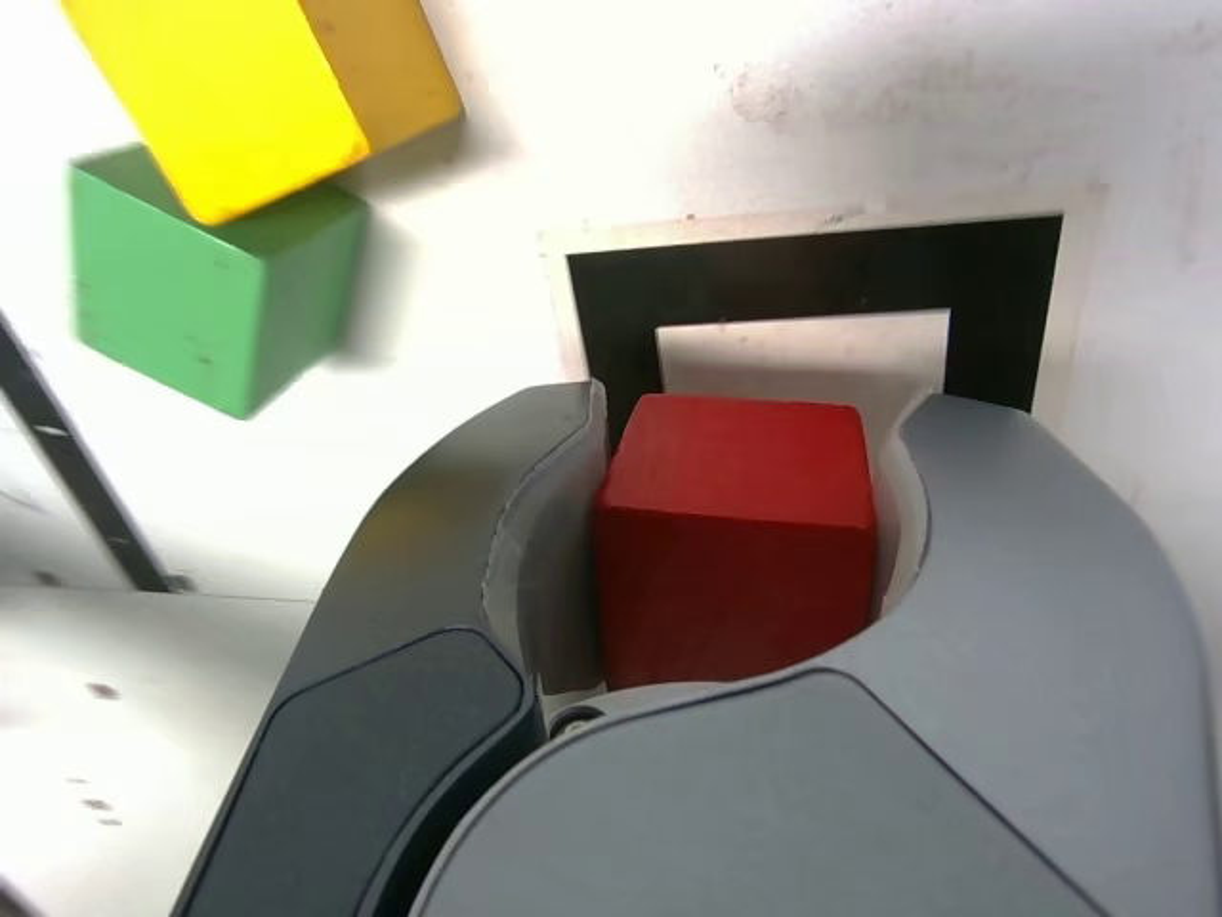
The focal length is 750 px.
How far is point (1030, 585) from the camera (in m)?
0.069
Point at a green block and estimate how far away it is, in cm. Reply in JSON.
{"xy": [214, 310], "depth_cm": 14.6}
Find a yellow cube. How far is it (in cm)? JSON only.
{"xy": [252, 96], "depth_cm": 11.9}
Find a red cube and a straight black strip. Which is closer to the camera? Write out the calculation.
Red cube: at (749, 606), depth ≈ 11.1 cm
Straight black strip: at (96, 491), depth ≈ 24.5 cm
Comparison: 11.1 < 24.5
Closer to the camera: red cube
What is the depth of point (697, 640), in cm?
11.6
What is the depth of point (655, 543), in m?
0.110
